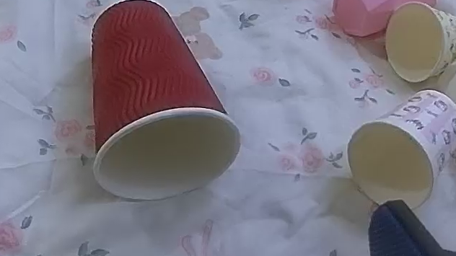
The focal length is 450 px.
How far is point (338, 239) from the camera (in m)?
0.265
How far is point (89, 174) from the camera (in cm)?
27.6
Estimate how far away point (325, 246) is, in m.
0.262
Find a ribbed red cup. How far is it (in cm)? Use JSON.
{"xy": [167, 137], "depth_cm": 25.9}
